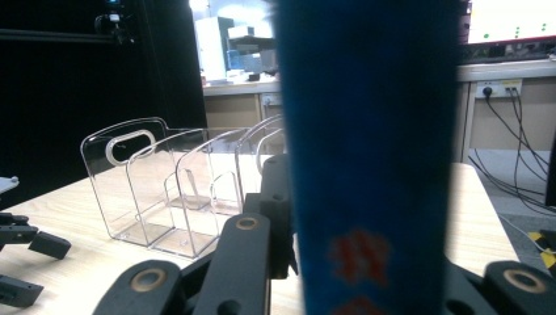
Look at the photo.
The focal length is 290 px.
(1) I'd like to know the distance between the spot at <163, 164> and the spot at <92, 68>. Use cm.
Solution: Around 132.9cm, point to point.
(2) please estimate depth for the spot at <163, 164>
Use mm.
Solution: Estimated at 392mm.
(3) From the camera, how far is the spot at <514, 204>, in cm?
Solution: It's 155.3cm away.
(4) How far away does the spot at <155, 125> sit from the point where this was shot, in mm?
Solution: 450mm, roughly.
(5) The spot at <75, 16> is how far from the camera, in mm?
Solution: The depth is 1323mm.
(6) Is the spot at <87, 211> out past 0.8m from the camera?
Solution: No
